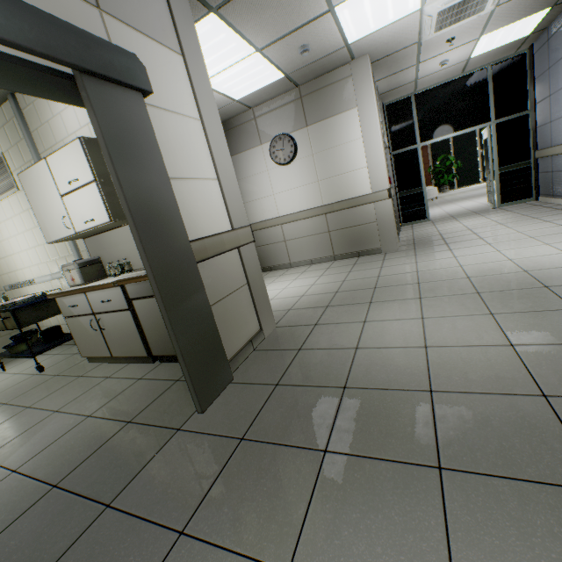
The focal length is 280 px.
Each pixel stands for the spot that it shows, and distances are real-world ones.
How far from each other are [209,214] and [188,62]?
4.18ft

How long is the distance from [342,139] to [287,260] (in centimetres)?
260

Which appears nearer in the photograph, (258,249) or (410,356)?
(410,356)

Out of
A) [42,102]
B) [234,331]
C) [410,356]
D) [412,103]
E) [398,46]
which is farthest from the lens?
[412,103]

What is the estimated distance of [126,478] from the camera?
5.09ft

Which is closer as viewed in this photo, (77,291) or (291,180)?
(77,291)

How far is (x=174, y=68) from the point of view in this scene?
2229 mm

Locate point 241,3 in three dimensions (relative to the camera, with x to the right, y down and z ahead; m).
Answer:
(-0.40, -2.82, 2.85)

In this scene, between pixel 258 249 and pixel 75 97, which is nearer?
pixel 75 97

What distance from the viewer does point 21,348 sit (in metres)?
3.78

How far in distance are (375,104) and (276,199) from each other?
242cm

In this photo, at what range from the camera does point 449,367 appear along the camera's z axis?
1.77 m

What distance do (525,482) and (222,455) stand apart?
1.34m

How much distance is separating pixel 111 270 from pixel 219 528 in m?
2.82

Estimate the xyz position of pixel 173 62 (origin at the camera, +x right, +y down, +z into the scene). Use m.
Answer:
(-0.85, -1.73, 2.23)

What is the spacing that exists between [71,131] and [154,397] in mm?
3078

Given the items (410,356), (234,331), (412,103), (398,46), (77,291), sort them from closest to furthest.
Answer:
1. (410,356)
2. (234,331)
3. (77,291)
4. (398,46)
5. (412,103)

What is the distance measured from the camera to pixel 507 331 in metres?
1.98

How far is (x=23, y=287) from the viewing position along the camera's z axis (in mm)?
4637

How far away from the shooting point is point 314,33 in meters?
3.66

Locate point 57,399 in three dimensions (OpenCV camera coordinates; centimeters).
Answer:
(-216, 115, 272)

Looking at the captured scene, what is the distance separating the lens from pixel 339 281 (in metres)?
4.26

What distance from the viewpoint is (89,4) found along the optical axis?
1.65 m
